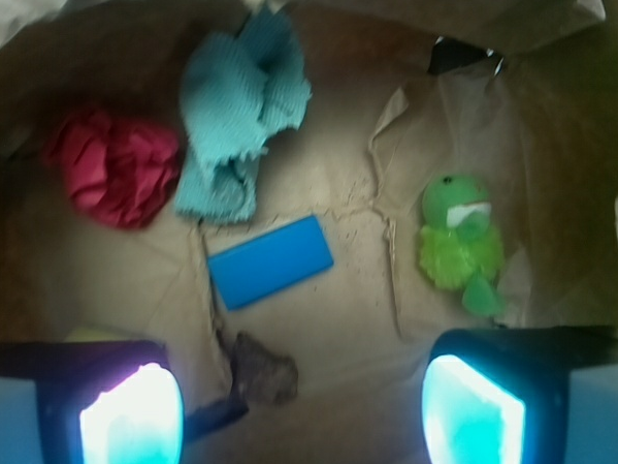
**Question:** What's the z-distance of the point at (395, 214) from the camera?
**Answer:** 0.196 m

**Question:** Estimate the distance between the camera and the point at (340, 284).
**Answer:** 0.197 m

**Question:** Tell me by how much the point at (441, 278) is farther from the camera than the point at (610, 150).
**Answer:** 0.055 m

